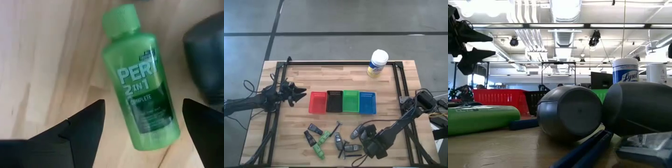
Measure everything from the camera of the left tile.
What's the grasp width for the green bottle near x=140, y=92?
Answer:
~0.032 metres
Compute the depth of the green bottle near x=140, y=92 in camera coordinates.
Answer:
~0.091 metres
What is the longest dimension of the green bottle near x=140, y=92?
Answer:
~0.089 metres
